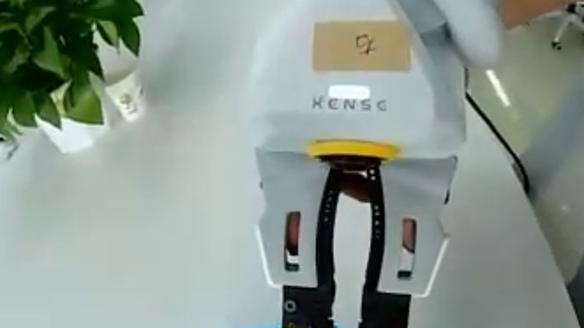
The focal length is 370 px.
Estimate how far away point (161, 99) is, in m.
0.572
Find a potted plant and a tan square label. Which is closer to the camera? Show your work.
Potted plant: at (25, 71), depth: about 35.4 cm
Tan square label: at (348, 44), depth: about 9.3 cm
Compare the depths: 9.3 < 35.4
Closer to the camera: tan square label
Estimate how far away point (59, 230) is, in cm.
41.3
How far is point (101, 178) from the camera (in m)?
0.466
